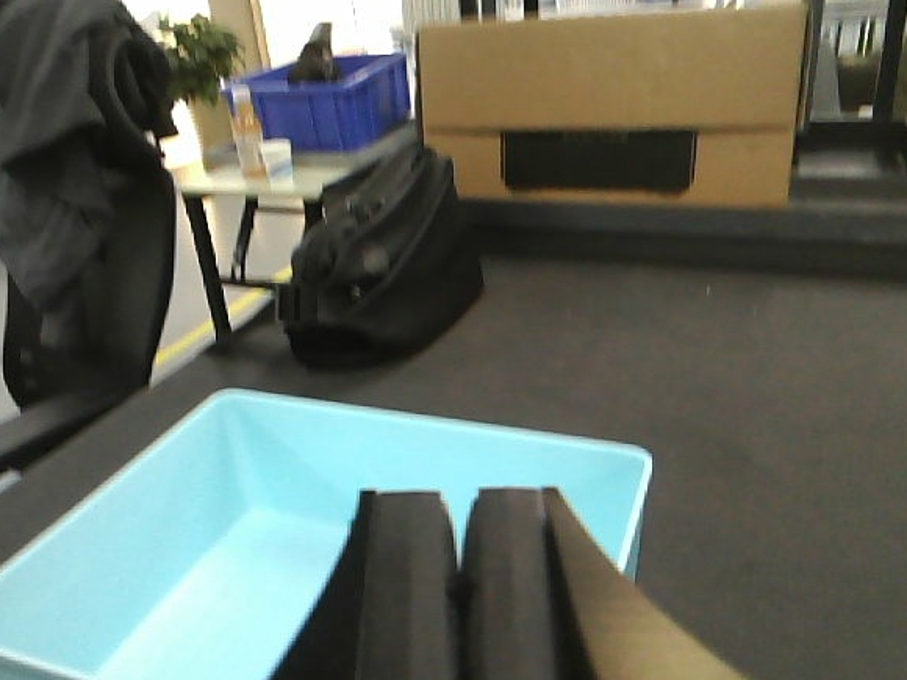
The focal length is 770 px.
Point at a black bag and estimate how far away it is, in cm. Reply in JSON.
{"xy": [388, 268], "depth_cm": 80.8}
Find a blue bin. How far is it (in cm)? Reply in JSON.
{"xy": [146, 616], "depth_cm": 51.3}
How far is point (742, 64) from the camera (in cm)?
90.2
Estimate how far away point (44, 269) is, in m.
1.212
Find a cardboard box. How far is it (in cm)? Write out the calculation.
Position in the image: (660, 107)
Edge pixels: (423, 119), (798, 104)
Apparent size = √((798 - 423)² + (119 - 104)²) = 375 px
True size ≈ 47.2 cm
Distance = focal length · true size / apparent size = 770 · 47.2 / 375 = 96.9 cm
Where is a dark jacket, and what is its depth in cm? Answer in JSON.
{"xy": [58, 75], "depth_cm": 107.8}
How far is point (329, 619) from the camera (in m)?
0.086
